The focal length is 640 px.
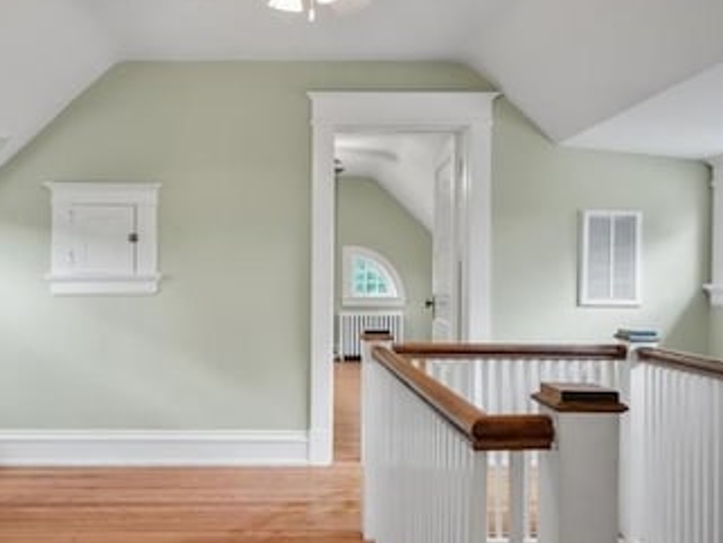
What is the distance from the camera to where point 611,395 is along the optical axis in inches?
45.6

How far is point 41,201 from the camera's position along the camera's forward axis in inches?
146

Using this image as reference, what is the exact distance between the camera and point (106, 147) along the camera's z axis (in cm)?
374

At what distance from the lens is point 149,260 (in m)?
3.74

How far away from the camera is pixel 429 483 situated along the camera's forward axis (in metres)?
1.66

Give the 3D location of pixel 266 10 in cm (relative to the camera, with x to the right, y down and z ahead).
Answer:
(-49, -130, 322)

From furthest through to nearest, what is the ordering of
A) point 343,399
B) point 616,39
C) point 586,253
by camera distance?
point 343,399, point 586,253, point 616,39

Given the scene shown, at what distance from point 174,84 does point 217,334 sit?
1528 millimetres

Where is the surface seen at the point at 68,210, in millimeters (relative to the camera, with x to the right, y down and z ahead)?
(-1756, -360, 3688)

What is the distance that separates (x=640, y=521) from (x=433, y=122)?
7.83 ft

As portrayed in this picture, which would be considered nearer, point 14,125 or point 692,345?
point 14,125

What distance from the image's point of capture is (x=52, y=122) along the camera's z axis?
3690 millimetres

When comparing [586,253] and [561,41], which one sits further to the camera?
[586,253]

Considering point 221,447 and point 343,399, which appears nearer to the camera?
point 221,447

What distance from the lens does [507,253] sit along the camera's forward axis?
3.96 m

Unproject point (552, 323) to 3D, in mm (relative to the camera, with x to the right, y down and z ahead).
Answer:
(1144, 322, 4006)

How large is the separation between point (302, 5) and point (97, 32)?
1358mm

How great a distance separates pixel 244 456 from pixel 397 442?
188cm

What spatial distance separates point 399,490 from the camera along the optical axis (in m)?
2.09

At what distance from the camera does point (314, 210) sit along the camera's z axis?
12.6ft

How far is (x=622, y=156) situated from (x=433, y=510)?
10.2ft

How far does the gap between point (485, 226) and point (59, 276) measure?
2563 millimetres

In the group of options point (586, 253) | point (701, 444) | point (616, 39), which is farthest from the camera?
point (586, 253)
